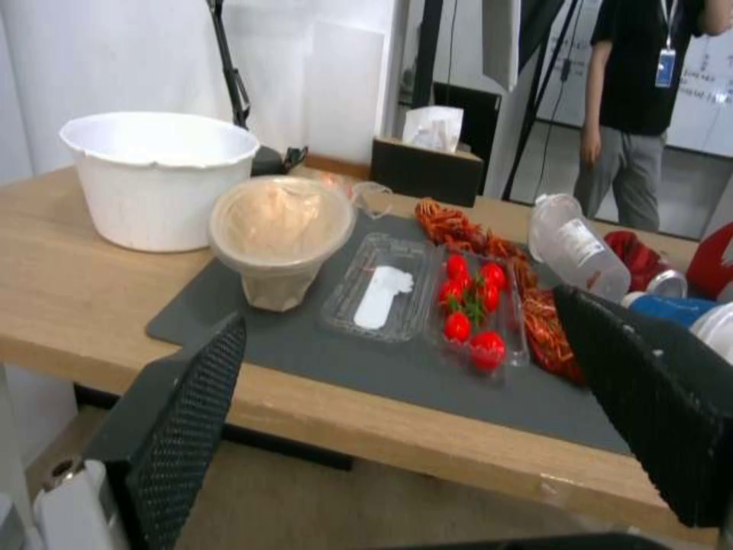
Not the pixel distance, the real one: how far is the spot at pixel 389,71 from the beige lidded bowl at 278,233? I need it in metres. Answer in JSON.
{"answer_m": 0.528}
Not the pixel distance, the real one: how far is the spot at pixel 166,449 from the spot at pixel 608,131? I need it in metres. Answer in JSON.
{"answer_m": 2.225}
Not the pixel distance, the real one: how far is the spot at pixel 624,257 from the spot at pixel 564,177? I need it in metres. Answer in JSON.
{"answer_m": 2.351}
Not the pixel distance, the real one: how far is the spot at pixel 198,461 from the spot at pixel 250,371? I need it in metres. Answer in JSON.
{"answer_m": 0.245}
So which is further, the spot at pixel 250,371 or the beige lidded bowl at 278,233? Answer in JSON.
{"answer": "beige lidded bowl at 278,233"}
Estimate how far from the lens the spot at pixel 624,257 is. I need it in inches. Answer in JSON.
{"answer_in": 22.6}
